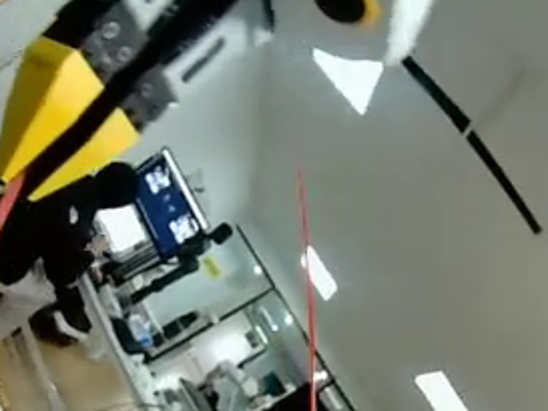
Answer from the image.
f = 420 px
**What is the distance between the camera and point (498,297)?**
2.18 m

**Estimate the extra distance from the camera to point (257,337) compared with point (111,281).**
3.90 m

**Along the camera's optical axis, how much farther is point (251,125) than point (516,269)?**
2.47 m

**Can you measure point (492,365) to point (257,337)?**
3.97 m

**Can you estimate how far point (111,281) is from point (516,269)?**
2.12 m

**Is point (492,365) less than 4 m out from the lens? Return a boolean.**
true

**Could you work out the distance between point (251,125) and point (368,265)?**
1.91 m

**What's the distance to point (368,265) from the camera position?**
3.66 m

